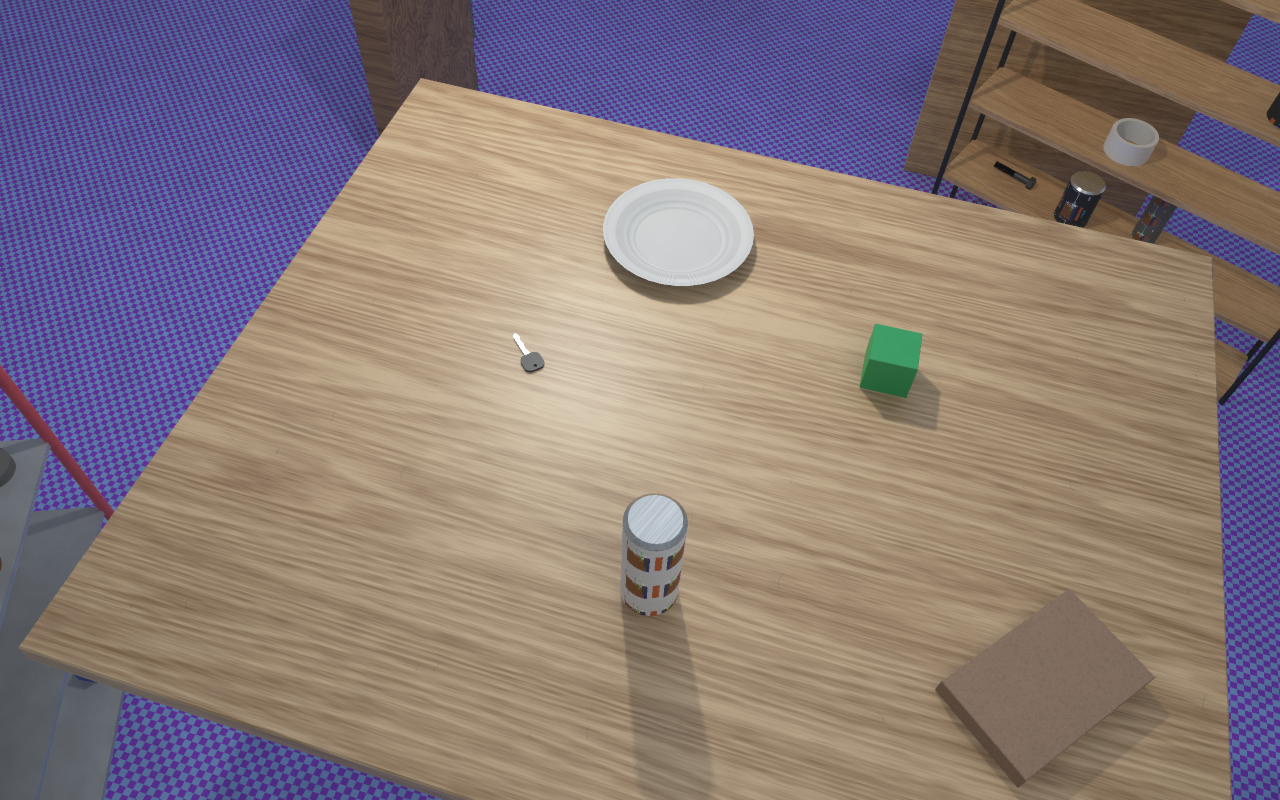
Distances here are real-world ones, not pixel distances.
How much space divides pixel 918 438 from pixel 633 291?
35.0 centimetres

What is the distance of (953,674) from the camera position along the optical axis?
0.87m

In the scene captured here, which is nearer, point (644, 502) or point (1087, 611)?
point (644, 502)

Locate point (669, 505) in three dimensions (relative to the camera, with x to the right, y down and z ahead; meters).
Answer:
(0.024, 0.086, 0.831)

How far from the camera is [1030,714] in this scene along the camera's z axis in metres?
0.85

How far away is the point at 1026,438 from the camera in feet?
3.43

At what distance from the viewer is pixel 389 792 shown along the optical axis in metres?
1.72

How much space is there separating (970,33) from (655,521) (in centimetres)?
191.5

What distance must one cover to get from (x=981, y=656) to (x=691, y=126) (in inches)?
82.99

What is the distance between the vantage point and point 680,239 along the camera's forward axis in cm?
119.1

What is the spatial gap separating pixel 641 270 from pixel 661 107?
1776mm

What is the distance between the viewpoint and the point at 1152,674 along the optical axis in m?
0.88

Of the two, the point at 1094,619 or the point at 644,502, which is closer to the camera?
the point at 644,502

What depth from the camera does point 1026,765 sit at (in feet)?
2.72

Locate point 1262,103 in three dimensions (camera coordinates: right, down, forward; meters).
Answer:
(1.152, -0.549, 1.885)

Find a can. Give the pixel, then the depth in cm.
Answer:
[652,553], 81.5 cm

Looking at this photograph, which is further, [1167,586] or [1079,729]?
[1167,586]

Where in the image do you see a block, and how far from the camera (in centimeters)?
(891, 360), 103.6 centimeters

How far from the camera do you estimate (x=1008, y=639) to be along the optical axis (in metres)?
0.89
